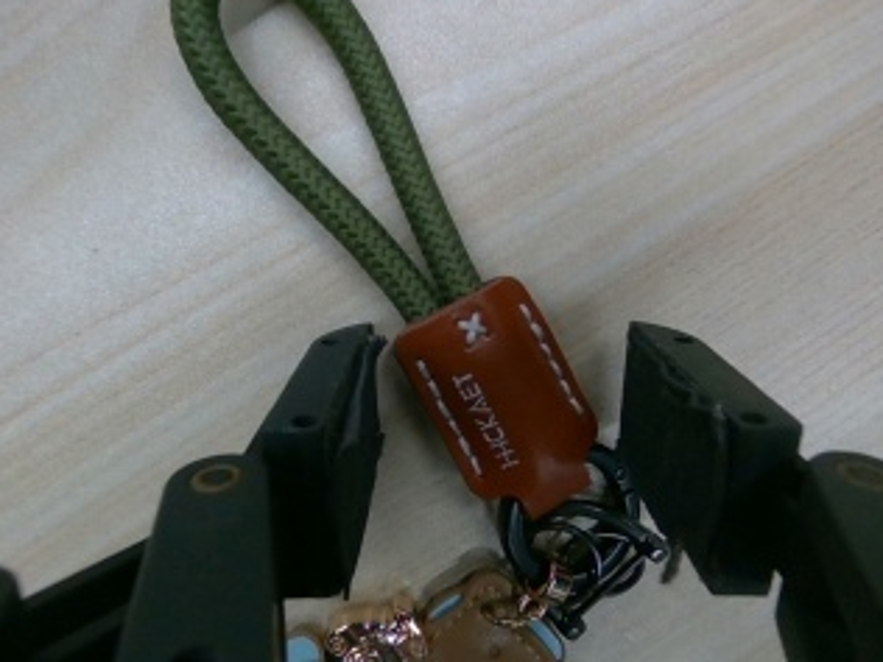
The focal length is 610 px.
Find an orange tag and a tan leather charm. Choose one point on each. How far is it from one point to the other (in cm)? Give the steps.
Orange tag: pixel (479, 356), depth ≈ 9.8 cm
Tan leather charm: pixel (468, 638), depth ≈ 10.7 cm
Offset across the image ≈ 5.1 cm
Depth offset = 10.7 - 9.8 = 0.9 cm
Distance = sqrt(offset across the image^2 + depth offset^2) = sqrt(5.1^2 + 0.9^2) = 5.2 cm
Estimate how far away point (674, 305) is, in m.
0.112
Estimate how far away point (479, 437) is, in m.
0.100
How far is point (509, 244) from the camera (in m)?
0.107
